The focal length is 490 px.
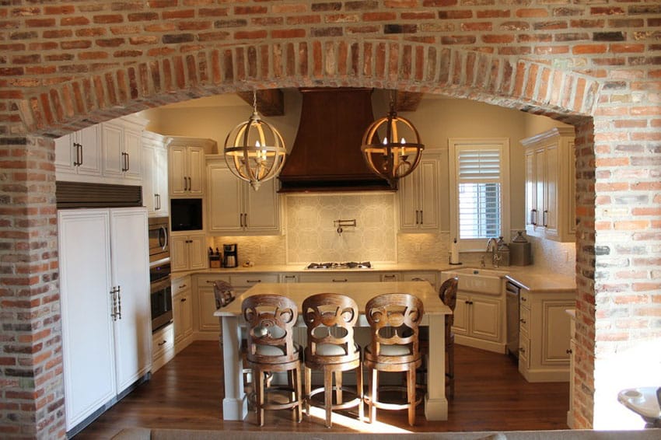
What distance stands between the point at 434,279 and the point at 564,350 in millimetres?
1991

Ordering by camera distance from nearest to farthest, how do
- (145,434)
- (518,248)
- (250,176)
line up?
(145,434), (250,176), (518,248)

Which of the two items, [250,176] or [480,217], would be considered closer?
[250,176]

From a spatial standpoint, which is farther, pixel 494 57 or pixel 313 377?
pixel 313 377

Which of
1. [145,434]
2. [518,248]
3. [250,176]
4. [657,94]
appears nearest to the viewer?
[145,434]

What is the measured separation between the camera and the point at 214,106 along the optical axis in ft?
23.3

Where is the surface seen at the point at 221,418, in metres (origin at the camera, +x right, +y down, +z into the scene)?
(-0.95, 1.73, 4.25)

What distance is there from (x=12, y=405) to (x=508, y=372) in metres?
4.51

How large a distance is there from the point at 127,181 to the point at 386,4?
3.30 meters

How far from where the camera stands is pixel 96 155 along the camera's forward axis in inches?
171

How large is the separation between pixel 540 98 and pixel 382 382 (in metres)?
3.09

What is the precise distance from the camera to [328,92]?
263 inches

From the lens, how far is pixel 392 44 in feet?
9.27

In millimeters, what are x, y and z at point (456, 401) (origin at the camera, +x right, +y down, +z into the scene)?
(1165, 1684, 4523)

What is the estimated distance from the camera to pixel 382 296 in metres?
3.77

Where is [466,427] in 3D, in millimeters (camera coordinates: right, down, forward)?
(1107, 1696, 3979)

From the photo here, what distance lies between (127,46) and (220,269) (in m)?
4.30

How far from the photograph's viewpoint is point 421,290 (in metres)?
4.96

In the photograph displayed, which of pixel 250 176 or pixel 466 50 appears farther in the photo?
pixel 250 176

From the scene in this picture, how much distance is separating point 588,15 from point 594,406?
2310mm

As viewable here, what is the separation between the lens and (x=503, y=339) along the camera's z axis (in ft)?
19.3

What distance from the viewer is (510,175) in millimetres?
6895

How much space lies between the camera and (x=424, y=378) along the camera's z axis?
14.8 feet
